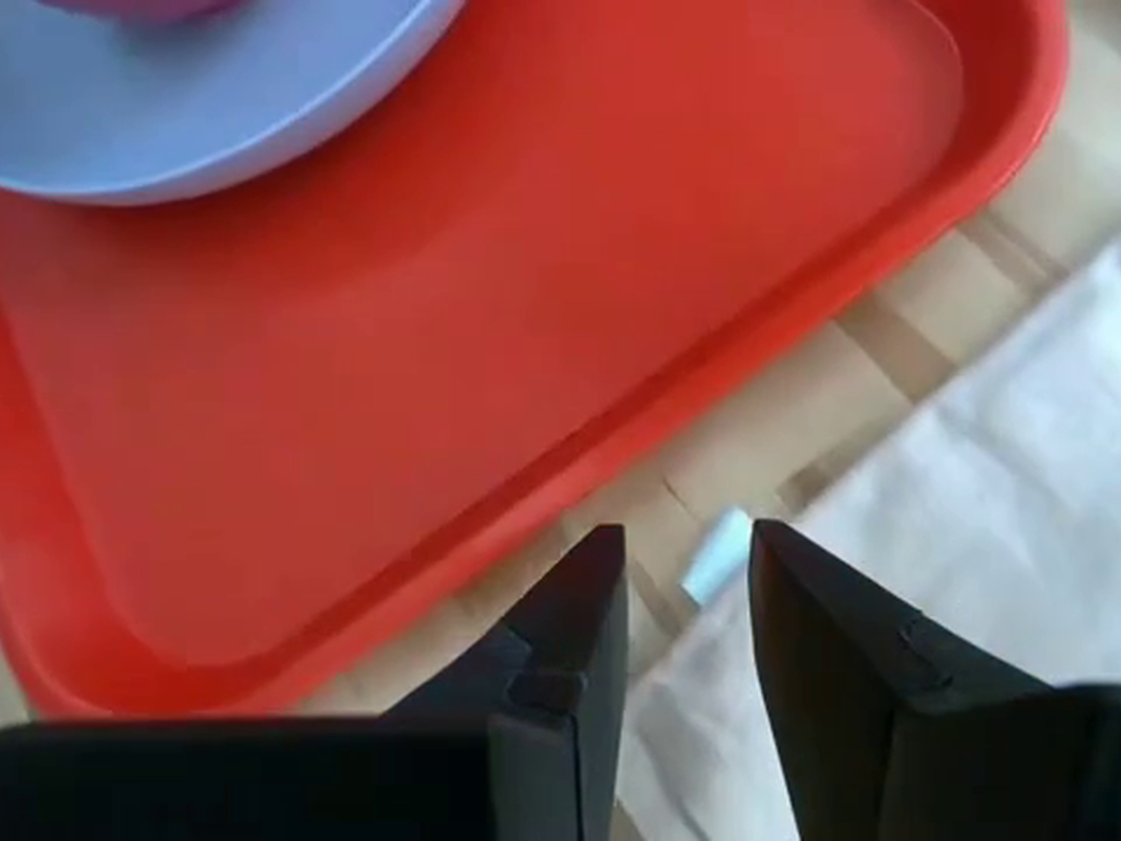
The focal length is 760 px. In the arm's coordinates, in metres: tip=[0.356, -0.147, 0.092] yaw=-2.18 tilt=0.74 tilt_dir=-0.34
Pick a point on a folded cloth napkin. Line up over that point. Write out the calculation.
Folded cloth napkin: pixel (1066, 445)
Going straight down, the gripper lands at: (742, 618)
Gap right in the picture ≈ 0.083 m
Gap up in the picture ≈ 0.041 m
Picture right, in the arm's axes = (cos(yaw), sin(yaw)) = (cos(-2.18), sin(-2.18)) = (-0.572, -0.820)
Picture up, in the arm's axes = (-sin(yaw), cos(yaw)) = (0.820, -0.572)
Move = gap right × picture right + gap up × picture up = 0.083 × (-0.572, -0.820) + 0.041 × (0.820, -0.572) = (-0.014, -0.092) m
Goal = tip + move = (0.356, -0.147) + (-0.014, -0.092) = (0.342, -0.239) m
Distance to move = √((-0.014)² + (-0.092)²) = 0.093 m
Lined up to begin with (within 0.02 m)? 0.093 ≥ 0.02, so no
